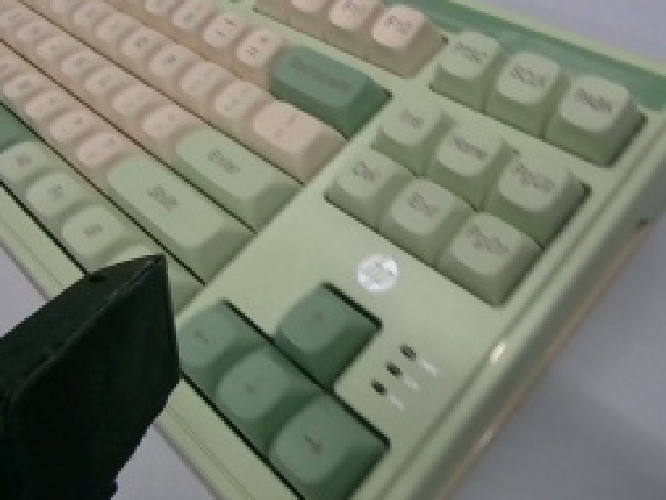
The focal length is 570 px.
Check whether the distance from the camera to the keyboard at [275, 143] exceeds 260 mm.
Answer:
no
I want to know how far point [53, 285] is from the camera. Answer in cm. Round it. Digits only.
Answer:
16
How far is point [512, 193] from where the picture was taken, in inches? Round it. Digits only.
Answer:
5
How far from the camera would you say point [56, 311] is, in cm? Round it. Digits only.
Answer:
8
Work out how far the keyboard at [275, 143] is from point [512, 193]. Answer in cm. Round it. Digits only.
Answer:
7
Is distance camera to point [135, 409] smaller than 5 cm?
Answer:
no
